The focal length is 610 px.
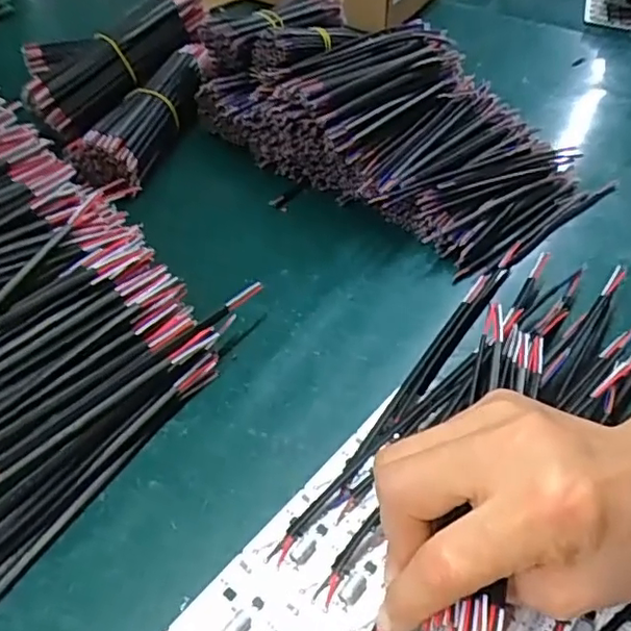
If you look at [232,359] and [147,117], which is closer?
[232,359]

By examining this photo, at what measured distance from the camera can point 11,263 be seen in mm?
302

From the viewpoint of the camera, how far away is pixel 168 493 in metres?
0.28

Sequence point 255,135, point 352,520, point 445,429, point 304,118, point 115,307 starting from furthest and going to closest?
point 255,135, point 304,118, point 115,307, point 352,520, point 445,429

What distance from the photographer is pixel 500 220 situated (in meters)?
0.41

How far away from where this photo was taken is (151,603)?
0.24 metres

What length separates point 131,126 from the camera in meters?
0.47

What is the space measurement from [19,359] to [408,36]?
0.34 m

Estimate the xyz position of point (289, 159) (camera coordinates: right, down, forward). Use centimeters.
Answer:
(-1.8, -11.1, 43.9)

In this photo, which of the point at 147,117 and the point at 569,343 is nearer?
the point at 569,343

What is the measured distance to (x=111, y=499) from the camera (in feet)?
0.90

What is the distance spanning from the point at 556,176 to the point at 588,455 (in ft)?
0.98

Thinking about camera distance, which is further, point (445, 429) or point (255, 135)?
point (255, 135)

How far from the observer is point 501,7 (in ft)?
2.34

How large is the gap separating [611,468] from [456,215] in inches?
9.16

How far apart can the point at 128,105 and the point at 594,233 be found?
1.148 ft

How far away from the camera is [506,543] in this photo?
0.19m

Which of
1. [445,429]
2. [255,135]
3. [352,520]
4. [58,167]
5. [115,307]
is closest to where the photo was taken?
[445,429]

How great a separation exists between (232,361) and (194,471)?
0.224 feet

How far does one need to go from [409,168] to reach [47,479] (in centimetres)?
28.6

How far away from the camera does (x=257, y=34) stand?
489mm

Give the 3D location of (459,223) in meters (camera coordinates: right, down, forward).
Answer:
(0.093, -0.060, 0.398)

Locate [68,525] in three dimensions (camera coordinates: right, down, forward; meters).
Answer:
(-0.107, 0.091, 0.265)
